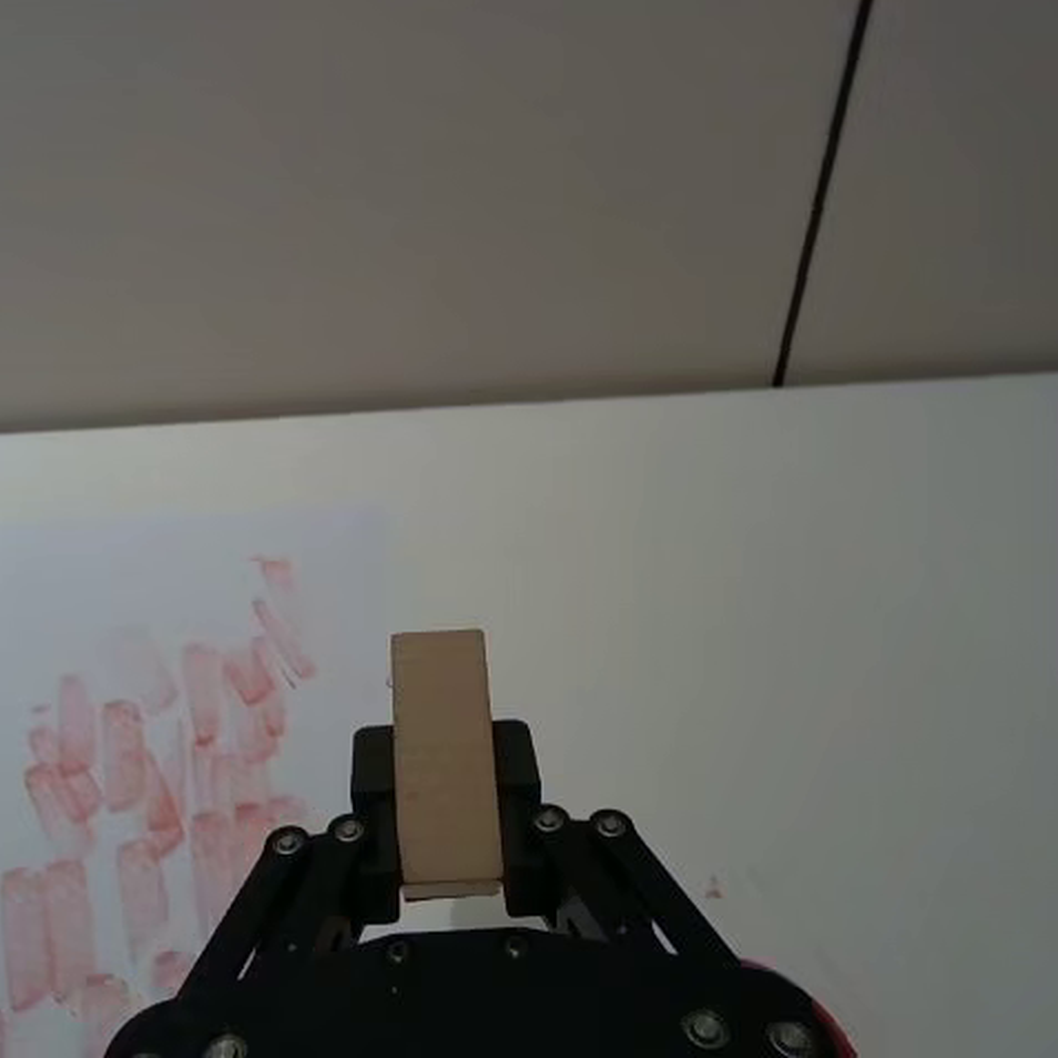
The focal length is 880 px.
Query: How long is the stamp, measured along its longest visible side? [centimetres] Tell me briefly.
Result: The longest measurement of the stamp is around 4.8 cm.
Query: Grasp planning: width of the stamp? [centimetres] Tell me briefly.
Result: The stamp is approximately 1.9 cm in width.
